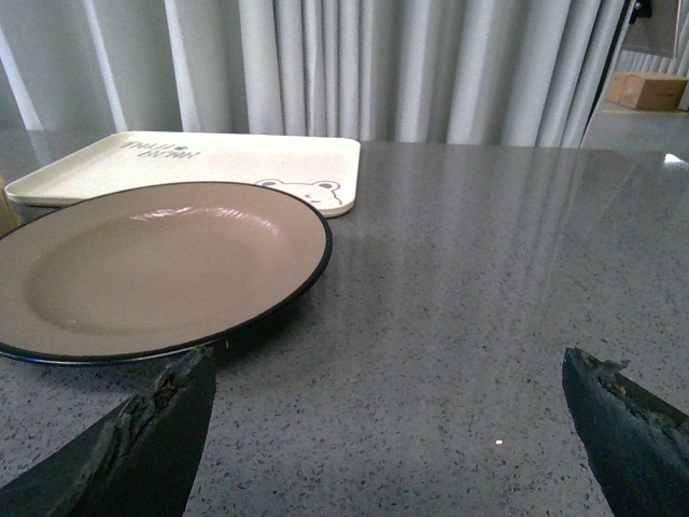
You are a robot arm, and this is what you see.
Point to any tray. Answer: (195, 166)
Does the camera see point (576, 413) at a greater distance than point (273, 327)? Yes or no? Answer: No
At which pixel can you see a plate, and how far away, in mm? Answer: (152, 264), 327 mm
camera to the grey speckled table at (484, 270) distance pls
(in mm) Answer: Looks like 361 mm.
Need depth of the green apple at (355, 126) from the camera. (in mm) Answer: This photo doesn't show any green apple.
